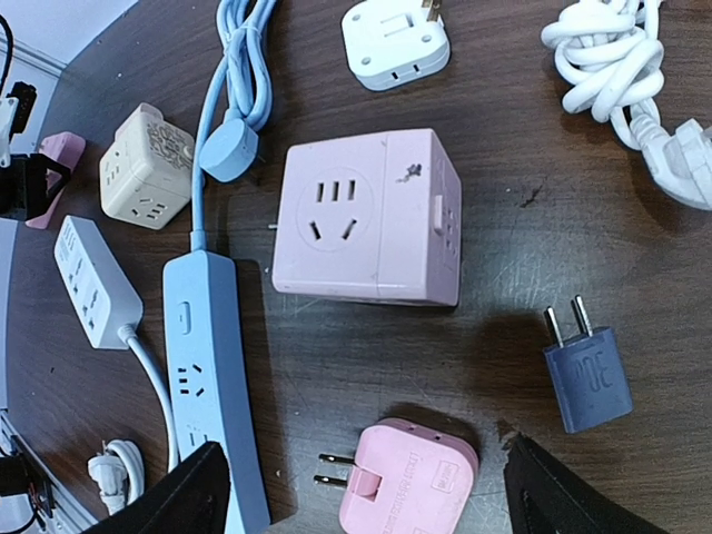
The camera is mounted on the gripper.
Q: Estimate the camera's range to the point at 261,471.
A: approx. 20 centimeters
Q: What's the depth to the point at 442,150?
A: approx. 13 centimeters
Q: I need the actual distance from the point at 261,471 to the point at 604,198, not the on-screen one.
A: approx. 23 centimeters
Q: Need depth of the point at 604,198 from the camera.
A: approx. 14 centimeters
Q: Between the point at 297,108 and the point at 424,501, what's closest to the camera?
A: the point at 424,501
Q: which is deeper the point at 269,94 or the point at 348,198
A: the point at 269,94
